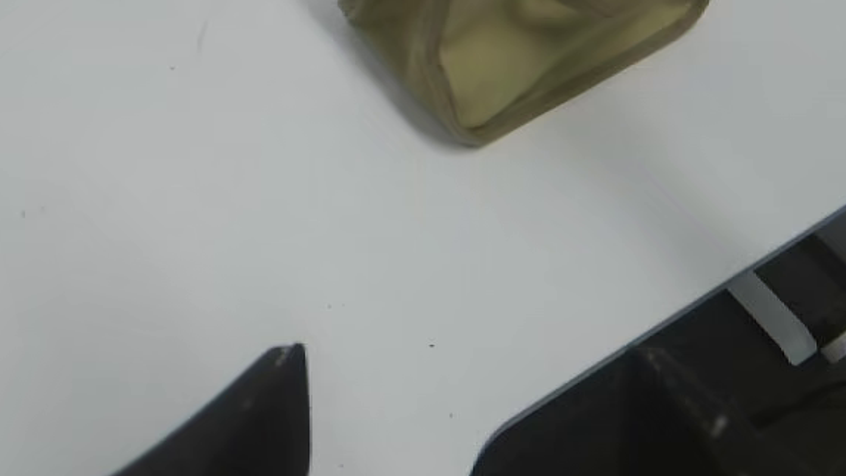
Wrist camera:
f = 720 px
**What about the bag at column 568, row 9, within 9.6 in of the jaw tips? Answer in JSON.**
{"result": false}

